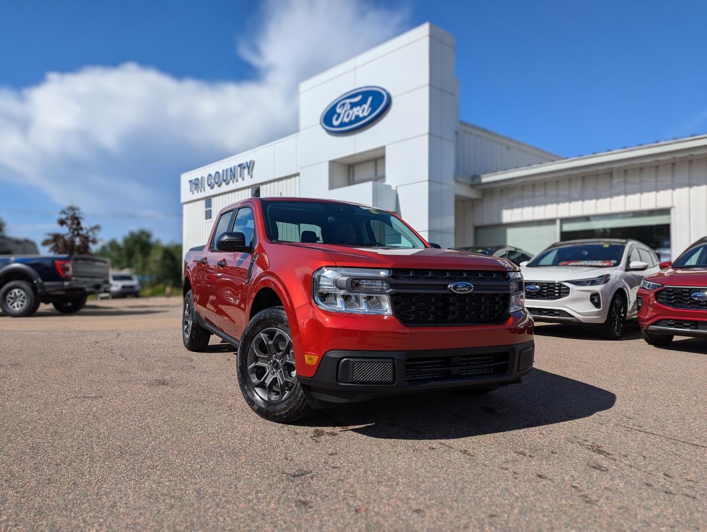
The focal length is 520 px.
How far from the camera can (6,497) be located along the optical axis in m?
2.52

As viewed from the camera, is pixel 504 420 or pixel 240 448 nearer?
pixel 240 448

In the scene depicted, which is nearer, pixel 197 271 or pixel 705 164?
pixel 197 271

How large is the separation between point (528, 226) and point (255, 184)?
1003 centimetres

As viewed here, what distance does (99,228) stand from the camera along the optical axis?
31.6m

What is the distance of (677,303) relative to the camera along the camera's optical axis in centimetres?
670

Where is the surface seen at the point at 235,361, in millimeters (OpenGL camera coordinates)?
(-1346, -1084, -5949)

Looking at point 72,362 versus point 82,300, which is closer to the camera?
point 72,362

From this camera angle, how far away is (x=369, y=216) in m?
4.98

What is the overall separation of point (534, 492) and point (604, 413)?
170 centimetres

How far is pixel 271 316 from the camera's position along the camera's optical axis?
366 centimetres

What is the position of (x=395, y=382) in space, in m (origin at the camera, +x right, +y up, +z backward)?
(0.26, -0.70, -3.16)

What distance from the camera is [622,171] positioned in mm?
12586

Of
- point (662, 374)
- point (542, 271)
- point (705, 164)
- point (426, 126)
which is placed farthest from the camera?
point (426, 126)

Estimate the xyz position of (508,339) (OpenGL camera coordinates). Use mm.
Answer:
(1065, -506, -3594)

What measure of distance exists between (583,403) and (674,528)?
6.67ft

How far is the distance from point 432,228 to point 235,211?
8679 mm

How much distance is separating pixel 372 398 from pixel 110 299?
98.0ft

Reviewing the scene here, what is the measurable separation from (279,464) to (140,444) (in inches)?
37.5

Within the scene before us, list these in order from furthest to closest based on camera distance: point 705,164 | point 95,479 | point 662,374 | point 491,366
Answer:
point 705,164 → point 662,374 → point 491,366 → point 95,479

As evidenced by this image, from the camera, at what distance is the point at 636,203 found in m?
12.4

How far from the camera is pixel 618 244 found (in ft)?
29.2

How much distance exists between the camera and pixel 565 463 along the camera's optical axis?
296cm
